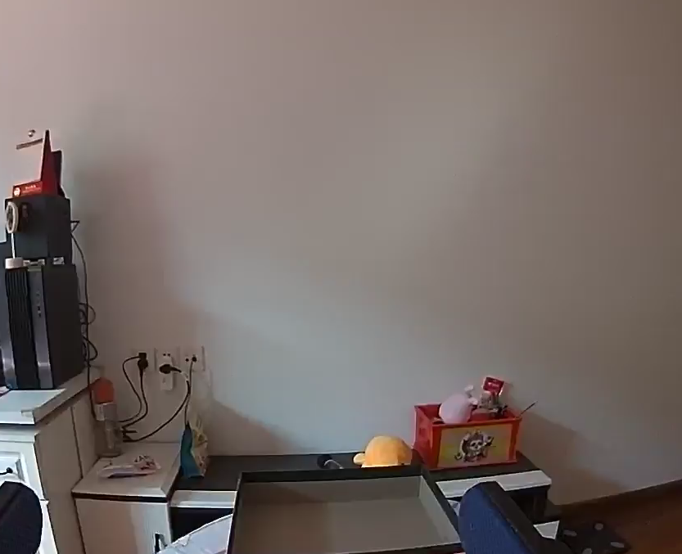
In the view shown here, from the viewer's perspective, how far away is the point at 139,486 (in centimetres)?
126.6

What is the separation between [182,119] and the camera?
63.73 inches

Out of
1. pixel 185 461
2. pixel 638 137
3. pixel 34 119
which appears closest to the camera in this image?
pixel 185 461

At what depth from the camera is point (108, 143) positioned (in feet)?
5.194

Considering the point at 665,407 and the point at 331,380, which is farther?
the point at 665,407

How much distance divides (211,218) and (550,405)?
1.430 m

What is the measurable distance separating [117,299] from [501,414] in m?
1.366

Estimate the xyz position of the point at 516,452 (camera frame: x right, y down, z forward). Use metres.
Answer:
(0.620, 0.571, 1.584)

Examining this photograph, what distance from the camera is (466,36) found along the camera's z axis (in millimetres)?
1759

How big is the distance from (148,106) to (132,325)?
2.527 feet

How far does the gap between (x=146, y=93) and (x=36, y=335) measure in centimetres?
91.9

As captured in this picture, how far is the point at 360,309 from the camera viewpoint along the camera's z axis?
1698 millimetres

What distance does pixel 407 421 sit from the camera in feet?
5.647

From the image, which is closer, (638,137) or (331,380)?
(331,380)

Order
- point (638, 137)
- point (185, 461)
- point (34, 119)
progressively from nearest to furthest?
1. point (185, 461)
2. point (34, 119)
3. point (638, 137)

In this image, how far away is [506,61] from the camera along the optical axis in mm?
1781

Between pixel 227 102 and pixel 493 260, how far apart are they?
42.29 inches

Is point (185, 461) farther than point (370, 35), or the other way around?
point (370, 35)

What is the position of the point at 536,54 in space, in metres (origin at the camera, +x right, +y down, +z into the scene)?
(0.819, -0.905, 1.800)

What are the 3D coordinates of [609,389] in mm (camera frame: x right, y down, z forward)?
(1131, 418, 1843)

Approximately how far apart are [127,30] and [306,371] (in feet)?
4.605

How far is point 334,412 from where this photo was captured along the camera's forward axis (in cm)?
168.6

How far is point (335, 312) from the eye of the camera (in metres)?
1.686
